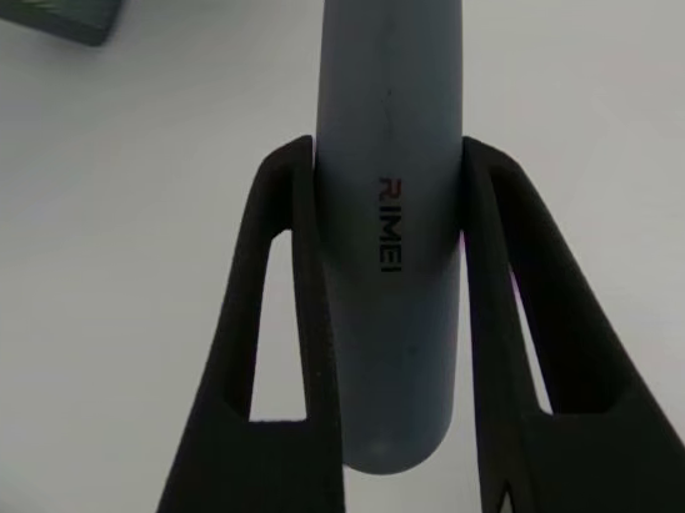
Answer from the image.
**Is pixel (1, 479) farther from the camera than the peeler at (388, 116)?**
yes

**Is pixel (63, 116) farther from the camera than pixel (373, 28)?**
yes

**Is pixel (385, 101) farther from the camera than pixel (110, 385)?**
no

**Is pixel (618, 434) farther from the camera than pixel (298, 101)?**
no

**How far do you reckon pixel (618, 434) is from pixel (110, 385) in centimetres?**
30.7

